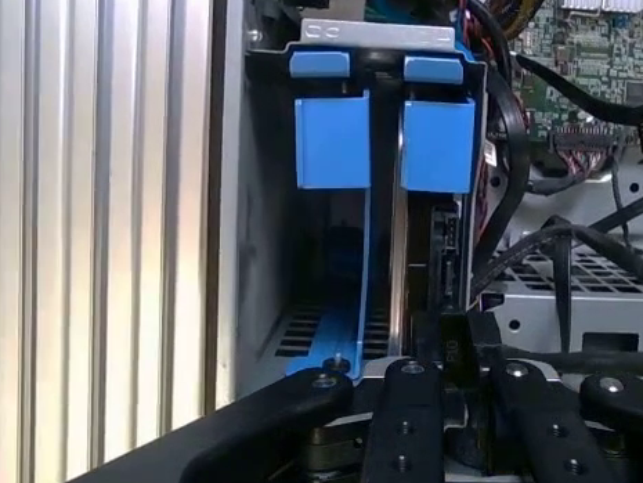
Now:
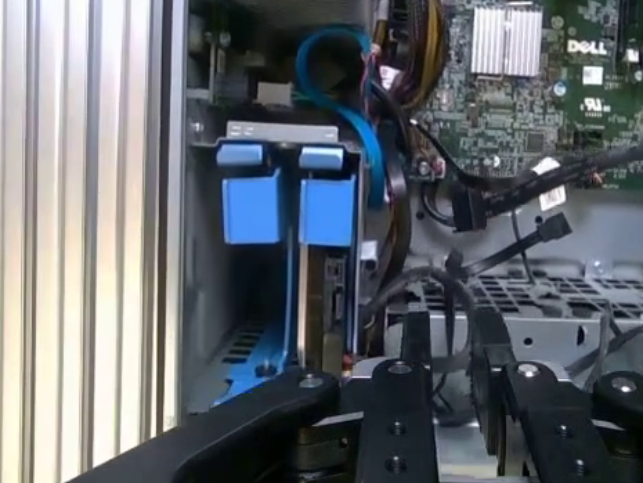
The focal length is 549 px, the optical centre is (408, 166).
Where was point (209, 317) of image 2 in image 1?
[261, 296]
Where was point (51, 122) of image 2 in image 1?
[55, 70]
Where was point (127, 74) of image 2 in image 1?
[146, 12]
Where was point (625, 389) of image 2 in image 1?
on the gripper
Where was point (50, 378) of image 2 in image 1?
[53, 376]
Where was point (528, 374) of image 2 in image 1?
on the gripper
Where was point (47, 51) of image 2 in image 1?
out of view
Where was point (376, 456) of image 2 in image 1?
on the gripper
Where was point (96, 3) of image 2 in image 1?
out of view
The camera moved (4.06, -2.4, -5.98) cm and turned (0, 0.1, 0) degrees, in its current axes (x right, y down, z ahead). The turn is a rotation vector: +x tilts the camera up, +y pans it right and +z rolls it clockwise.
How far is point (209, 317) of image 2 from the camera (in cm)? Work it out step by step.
Same point in image 1: (261, 296)
Lens distortion: small
With the camera's turn undone = (261, 296) rotated by (0, -0.1, 0) degrees = (260, 296)
Parallax in x = 260 - 209 = 51 px
Pixels from centre = 260 - 408 = -148 px
Depth = (focal length * move right - pixels from centre * move ahead) / parallax = (549 * 4.06 - (-148) * (-5.98)) / 51 = (2228.94 - 885.04) / 51 = 1343.9 / 51 = 26.4 cm
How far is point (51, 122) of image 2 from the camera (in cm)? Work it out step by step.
Same point in image 1: (55, 70)
Lens distortion: small
With the camera's turn undone = (55, 70) rotated by (0, -0.1, 0) degrees = (54, 70)
Parallax in y = 70 - 122 = -52 px
Pixels from centre = 70 - 166 = -96 px
Depth = (focal length * move down - pixels from centre * move ahead) / parallax = (549 * (-2.4) - (-96) * (-5.98)) / (-52) = (-1317.6 - 574.08) / (-52) = -1891.68 / (-52) = 36.4 cm
